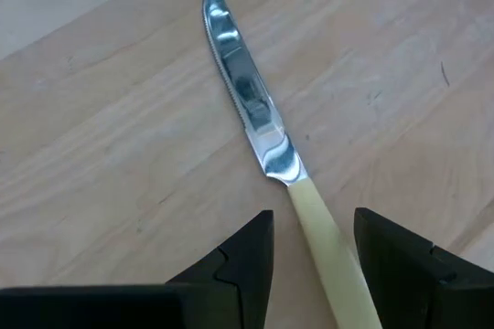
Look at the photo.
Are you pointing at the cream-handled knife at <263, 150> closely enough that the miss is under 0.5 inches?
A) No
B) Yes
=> A) No
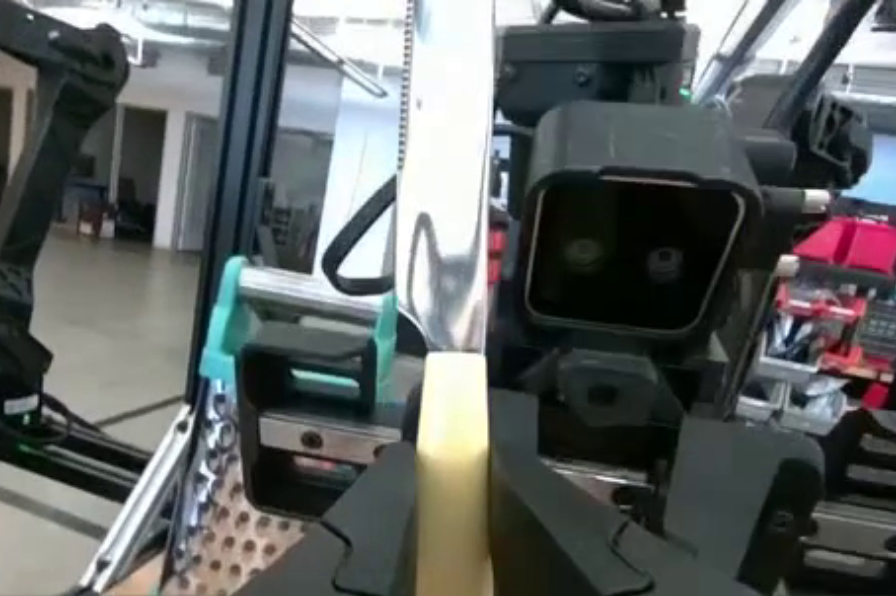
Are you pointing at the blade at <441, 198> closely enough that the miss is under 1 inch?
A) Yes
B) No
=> B) No
